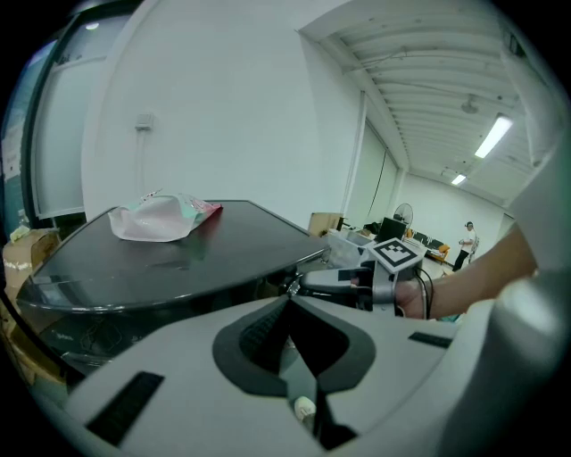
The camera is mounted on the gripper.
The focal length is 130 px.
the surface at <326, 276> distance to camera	7.2 inches.
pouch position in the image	<161, 218>
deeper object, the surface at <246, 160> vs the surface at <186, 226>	The surface at <246, 160>.
